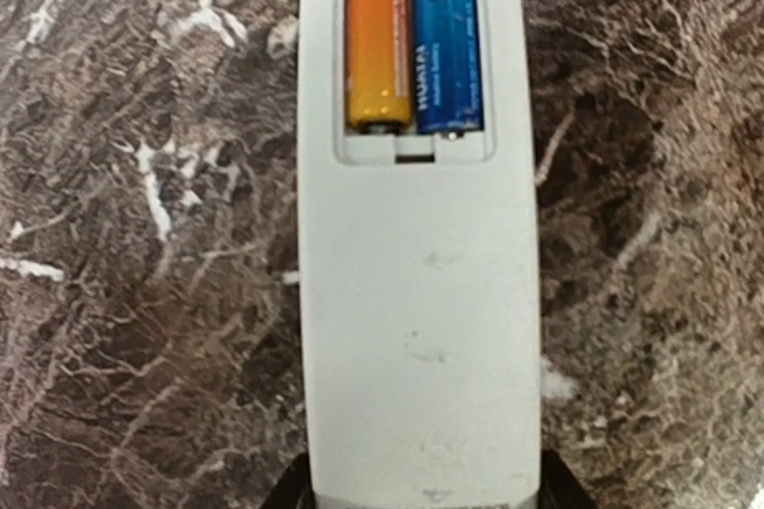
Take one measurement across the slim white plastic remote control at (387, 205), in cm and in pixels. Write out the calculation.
Real size ≈ 3.4 cm
Edges: (299, 207), (535, 202)
Size in pixels = √((535 − 299)² + (207 − 202)²) = 236 px
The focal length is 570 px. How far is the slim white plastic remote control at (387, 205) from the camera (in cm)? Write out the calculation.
Depth = focal length × real size ÷ size in pixels = 570 × 3.4 ÷ 236 = 8.2 cm
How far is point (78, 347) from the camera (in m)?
0.172
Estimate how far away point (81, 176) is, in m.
0.195
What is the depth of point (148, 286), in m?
0.171
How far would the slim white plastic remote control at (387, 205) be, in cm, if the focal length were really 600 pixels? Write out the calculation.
Depth = focal length × real size ÷ size in pixels = 600 × 3.4 ÷ 236 = 8.6 cm
